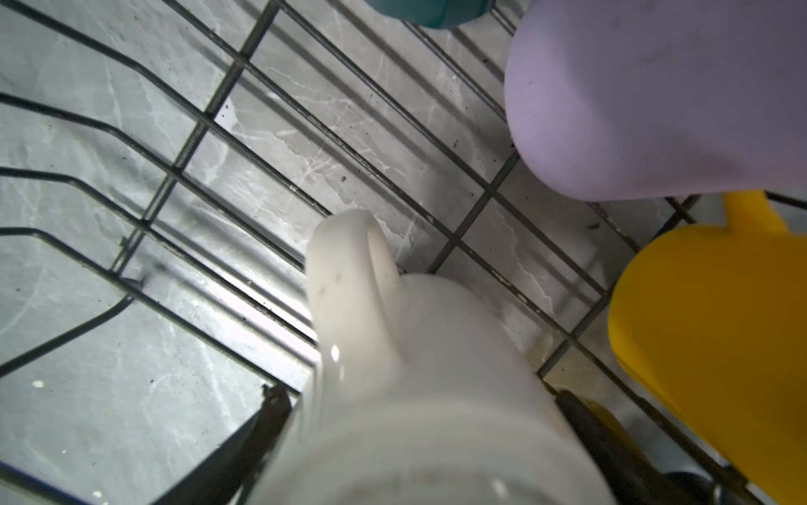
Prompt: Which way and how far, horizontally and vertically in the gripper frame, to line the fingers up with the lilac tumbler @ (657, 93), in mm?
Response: Right 53 mm; up 87 mm.

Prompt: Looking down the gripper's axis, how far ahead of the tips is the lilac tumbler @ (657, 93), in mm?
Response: Around 7 mm.

